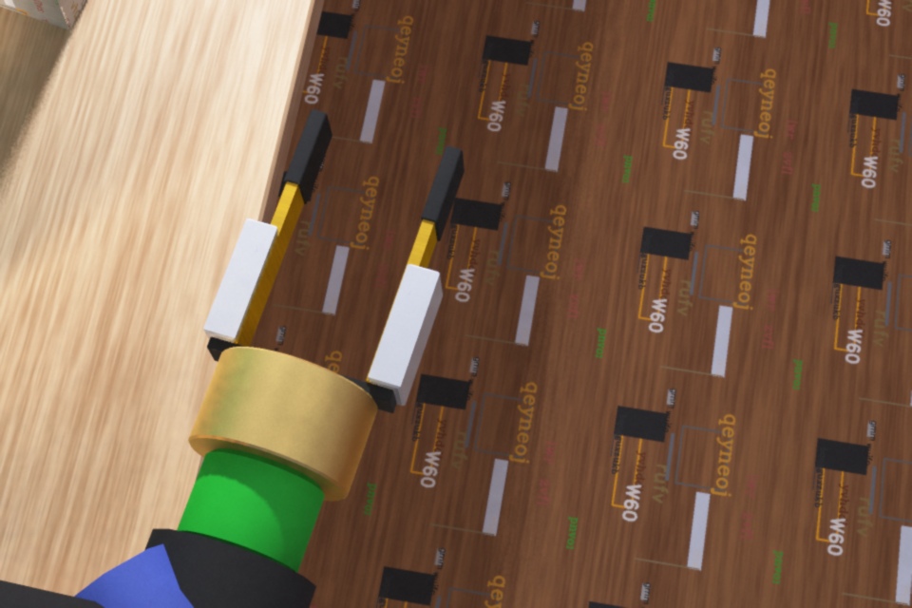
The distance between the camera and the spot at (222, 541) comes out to 73 centimeters.
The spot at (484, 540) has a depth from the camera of 179 centimeters.
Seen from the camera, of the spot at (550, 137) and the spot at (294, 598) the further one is the spot at (550, 137).
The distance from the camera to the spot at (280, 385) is 74 centimeters.
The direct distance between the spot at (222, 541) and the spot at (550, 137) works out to 129 centimeters.
